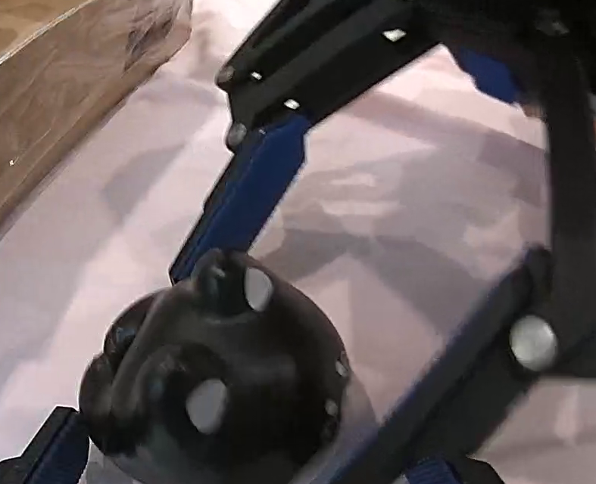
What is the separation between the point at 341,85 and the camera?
5.02 inches

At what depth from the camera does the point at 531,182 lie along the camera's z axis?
0.227m

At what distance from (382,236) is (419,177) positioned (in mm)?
45

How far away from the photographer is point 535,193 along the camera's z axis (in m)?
0.222

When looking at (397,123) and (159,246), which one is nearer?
(159,246)

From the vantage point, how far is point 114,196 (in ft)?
0.638

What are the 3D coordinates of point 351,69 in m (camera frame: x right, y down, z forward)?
(0.016, -0.048, 0.124)

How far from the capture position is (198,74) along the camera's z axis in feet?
0.830

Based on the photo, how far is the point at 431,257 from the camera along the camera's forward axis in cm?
19.1

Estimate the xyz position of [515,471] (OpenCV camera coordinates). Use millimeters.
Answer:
(80, 78, 138)

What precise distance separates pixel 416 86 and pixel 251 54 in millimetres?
164

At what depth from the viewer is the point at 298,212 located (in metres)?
0.202

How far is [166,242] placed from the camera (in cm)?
18.0

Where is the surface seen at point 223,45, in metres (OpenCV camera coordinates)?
(-0.043, -0.124, 0.271)

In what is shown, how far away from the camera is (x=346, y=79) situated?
0.126 meters

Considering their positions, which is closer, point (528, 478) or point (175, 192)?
point (528, 478)

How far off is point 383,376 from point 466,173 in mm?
121

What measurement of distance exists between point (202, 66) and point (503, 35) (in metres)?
0.199

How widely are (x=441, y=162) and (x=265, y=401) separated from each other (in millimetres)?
175

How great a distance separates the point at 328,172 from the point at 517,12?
134mm
